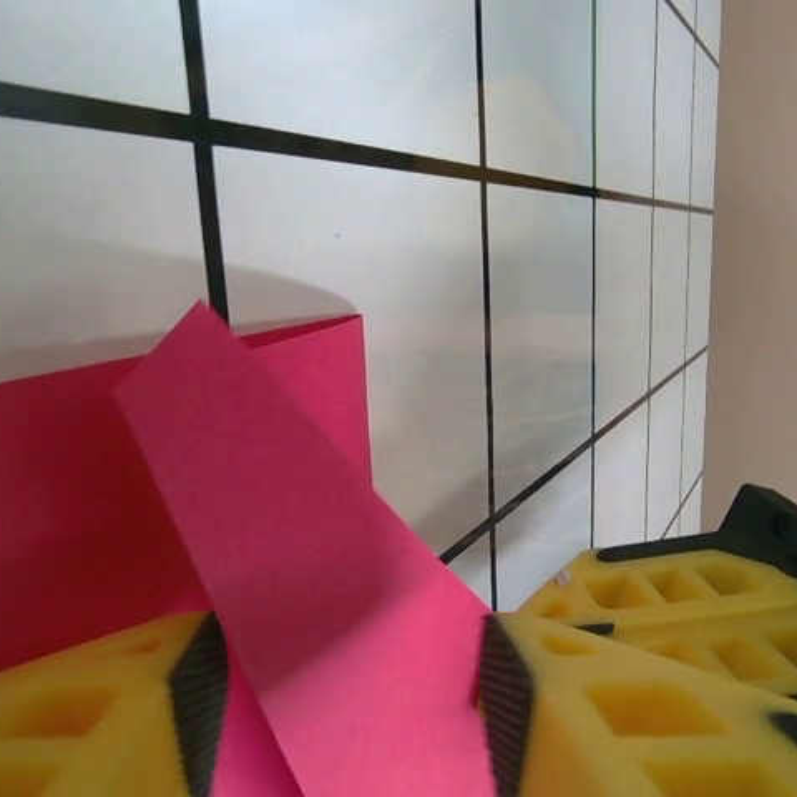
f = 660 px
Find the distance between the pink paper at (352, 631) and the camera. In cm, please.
9 cm.
